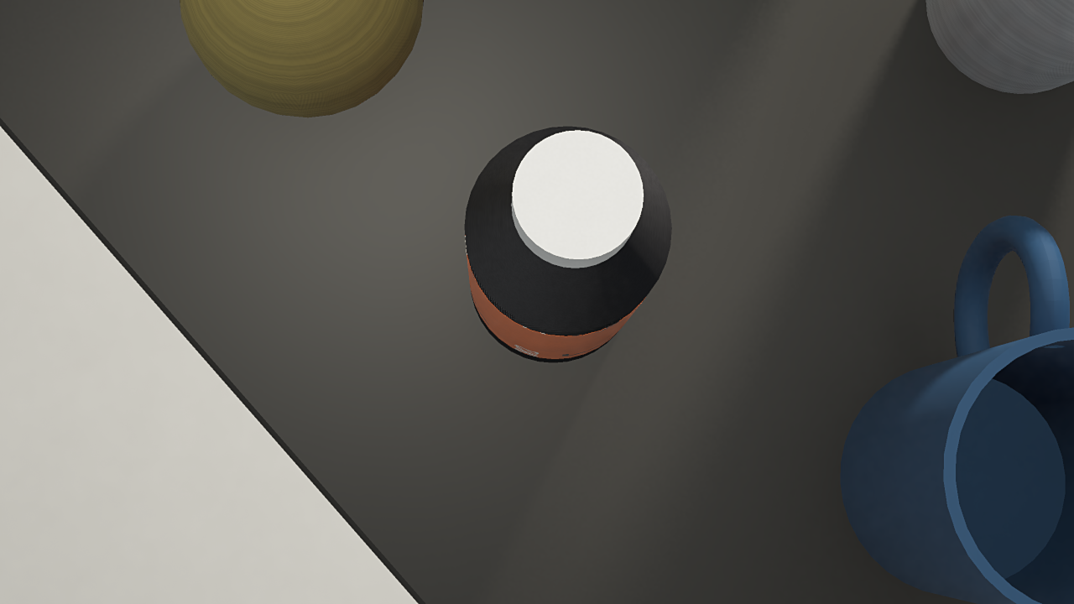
what depth is the mug @ (993, 448) at
1. 45.6 cm
2. 6.9 cm
3. 13.0 cm
4. 24.3 cm
Answer: 1
How far does the camera sit from the bottle @ (564, 242)?
1. 16.7 cm
2. 63.5 cm
3. 32.6 cm
Answer: 3
Which of these two is further from the camera: the surface at (298, 566), the surface at (467, 177)?
1. the surface at (467, 177)
2. the surface at (298, 566)
Answer: 2
Can you estimate how far the surface at (523, 154) is from the mug @ (993, 448)?
1. 19.7 cm
2. 13.8 cm
Answer: 1
Is the surface at (523, 154) further back in the scene than the surface at (690, 413)?
1. No
2. Yes
Answer: 1
What is the distance between the camera and the surface at (168, 257)?
1. 45.9 cm
2. 30.8 cm
3. 20.6 cm
4. 68.6 cm
Answer: 1
Could you estimate how far the surface at (669, 175) is from the camera?
1. 46.8 cm
2. 84.4 cm
Answer: 1
Find out if the surface at (591, 203) is farther than 20 cm from the camera
1. Yes
2. No
Answer: 1
